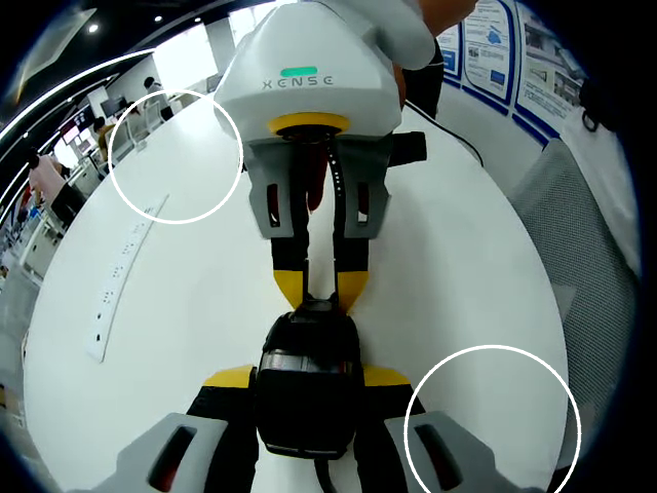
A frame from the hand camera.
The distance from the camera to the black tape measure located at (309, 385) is 7.3 centimeters.
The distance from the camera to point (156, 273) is 22.3 centimeters.
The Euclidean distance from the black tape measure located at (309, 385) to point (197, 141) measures 63.5 centimeters.
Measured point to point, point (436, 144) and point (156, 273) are 51.8 centimeters apart.
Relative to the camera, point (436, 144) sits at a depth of 33.5 centimeters.
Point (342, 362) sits 7.9 centimeters from the camera.
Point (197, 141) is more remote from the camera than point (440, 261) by 27.8 centimeters.
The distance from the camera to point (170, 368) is 15.7 centimeters.
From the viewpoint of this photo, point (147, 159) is 50.1 centimeters away.
